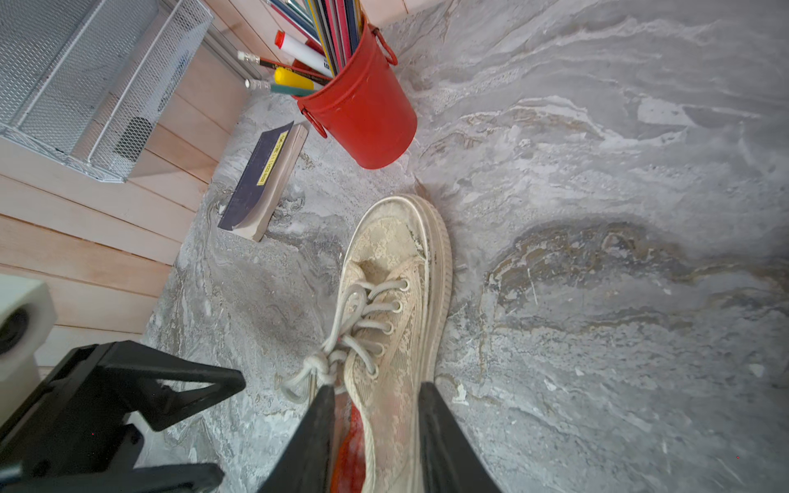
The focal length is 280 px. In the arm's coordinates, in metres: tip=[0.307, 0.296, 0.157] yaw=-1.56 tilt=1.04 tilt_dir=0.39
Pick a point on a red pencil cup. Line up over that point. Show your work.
Red pencil cup: pixel (363, 108)
Going straight down, the gripper lands at: (380, 400)
Gap right in the picture ≈ -0.057 m
Gap up in the picture ≈ 0.234 m
Picture right, in the arm's axes = (cos(yaw), sin(yaw)) = (cos(-1.56), sin(-1.56)) = (0.011, -1.000)
Picture up, in the arm's axes = (-sin(yaw), cos(yaw)) = (1.000, 0.011)
Move = gap right * picture right + gap up * picture up = -0.057 * (0.011, -1.000) + 0.234 * (1.000, 0.011) = (0.233, 0.060) m
Goal = tip + move = (0.307, 0.296) + (0.233, 0.060) = (0.540, 0.356) m
Distance to move = sqrt(0.233^2 + 0.060^2) = 0.241 m
Lined up to begin with (within 0.02 m)? 0.241 >= 0.02, so no
